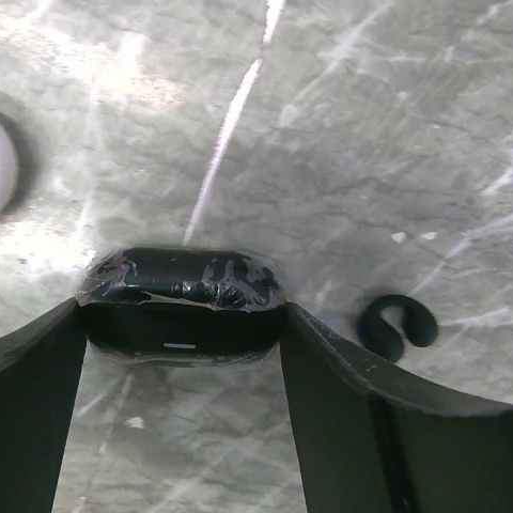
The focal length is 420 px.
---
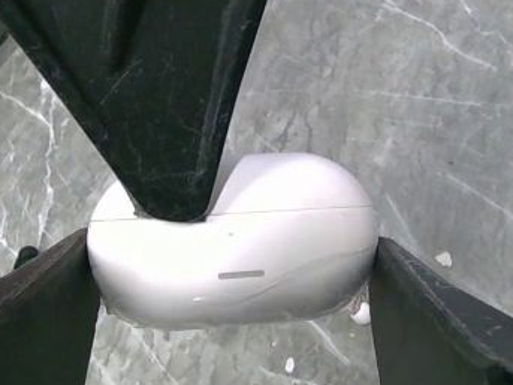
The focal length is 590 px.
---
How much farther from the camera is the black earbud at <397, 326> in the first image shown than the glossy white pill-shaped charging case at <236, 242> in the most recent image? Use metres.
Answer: 0.026 meters
